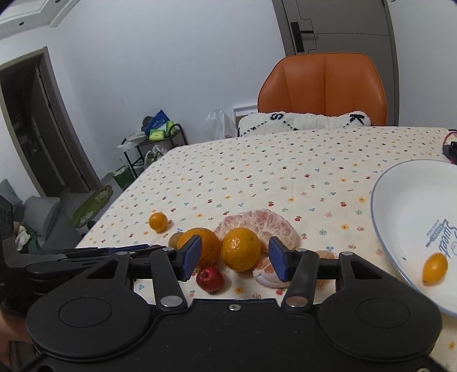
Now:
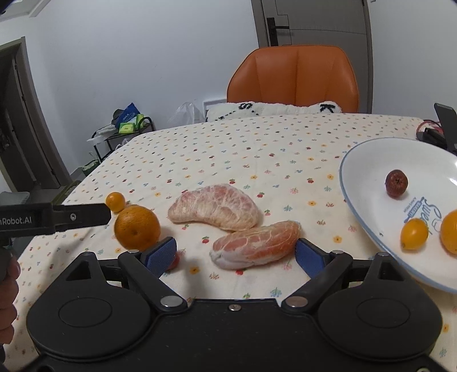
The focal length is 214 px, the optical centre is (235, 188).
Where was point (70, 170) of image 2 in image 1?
[100, 176]
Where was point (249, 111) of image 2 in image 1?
[281, 122]
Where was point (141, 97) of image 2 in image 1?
[170, 106]
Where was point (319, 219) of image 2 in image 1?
[350, 243]
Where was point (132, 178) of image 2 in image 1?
[171, 196]
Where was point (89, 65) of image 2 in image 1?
[116, 73]
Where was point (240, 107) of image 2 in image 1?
[271, 118]
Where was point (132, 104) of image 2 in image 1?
[161, 111]
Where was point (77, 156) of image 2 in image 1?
[107, 162]
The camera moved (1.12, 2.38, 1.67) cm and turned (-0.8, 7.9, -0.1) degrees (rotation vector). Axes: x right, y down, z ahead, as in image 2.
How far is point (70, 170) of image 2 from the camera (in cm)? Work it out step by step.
In image 1: (100, 176)
Lens distortion: too large to triangulate
Depth by eye ≈ 213.8 cm
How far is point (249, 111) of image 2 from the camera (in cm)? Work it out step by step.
In image 1: (281, 122)
Lens distortion: small
Without the rotation = (281, 122) rotated by (0.8, -7.9, 0.1) degrees = (251, 120)
Disparity in y = 120 - 111 = 9 px, too small to triangulate
Depth by eye ≈ 67.7 cm
